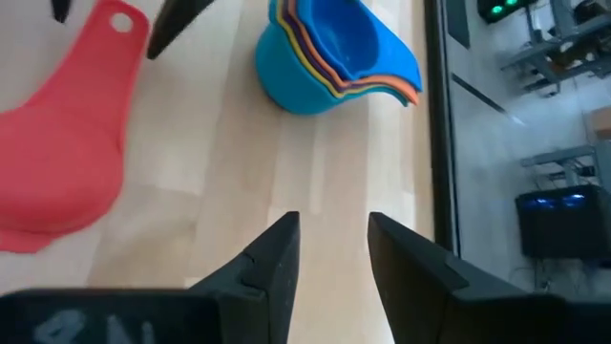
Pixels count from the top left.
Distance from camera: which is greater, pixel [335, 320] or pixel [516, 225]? pixel [516, 225]
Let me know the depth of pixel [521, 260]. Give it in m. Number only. 2.25
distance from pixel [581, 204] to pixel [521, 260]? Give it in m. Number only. 0.55
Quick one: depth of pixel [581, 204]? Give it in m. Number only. 2.11
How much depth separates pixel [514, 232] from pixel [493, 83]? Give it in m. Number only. 0.44
